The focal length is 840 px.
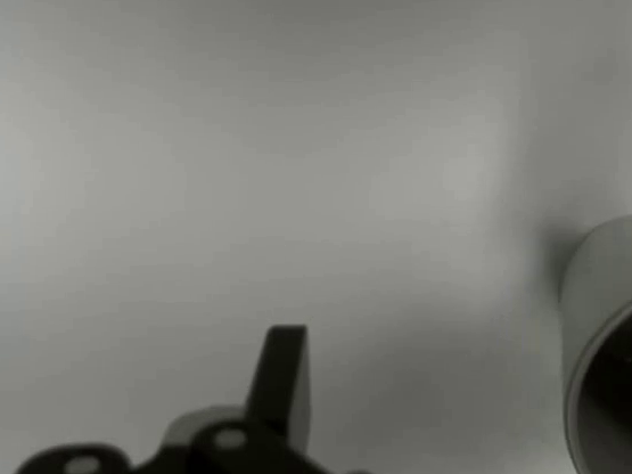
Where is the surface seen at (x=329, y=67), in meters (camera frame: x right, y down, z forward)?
(0.006, -0.068, 0.341)

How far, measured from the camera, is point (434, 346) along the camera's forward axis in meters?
0.358

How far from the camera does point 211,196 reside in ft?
1.196

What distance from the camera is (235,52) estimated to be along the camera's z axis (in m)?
0.348

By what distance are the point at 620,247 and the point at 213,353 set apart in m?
0.191

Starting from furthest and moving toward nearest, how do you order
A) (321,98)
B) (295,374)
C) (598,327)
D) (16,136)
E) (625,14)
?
(16,136) → (321,98) → (625,14) → (598,327) → (295,374)

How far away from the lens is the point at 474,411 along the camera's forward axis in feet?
1.184

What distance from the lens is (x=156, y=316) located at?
0.383 m

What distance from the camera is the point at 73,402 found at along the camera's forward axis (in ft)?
1.324

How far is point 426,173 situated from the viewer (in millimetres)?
342

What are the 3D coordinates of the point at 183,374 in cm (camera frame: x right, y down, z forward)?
(-6.0, 6.3, 38.7)

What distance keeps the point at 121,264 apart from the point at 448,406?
0.520 ft

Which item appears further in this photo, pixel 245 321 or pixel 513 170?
pixel 245 321

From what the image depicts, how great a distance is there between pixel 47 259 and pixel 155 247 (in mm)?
52

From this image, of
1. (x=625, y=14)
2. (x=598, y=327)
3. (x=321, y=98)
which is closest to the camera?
(x=598, y=327)

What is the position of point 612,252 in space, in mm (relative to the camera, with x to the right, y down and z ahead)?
(100, 5, 275)

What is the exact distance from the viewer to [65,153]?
374 mm

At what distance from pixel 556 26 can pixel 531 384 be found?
0.149 metres

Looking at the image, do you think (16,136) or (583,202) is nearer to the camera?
(583,202)

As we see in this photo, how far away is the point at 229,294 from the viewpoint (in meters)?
0.373

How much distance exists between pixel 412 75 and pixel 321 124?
0.140ft

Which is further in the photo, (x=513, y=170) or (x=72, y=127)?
(x=72, y=127)

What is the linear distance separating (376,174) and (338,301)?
58mm
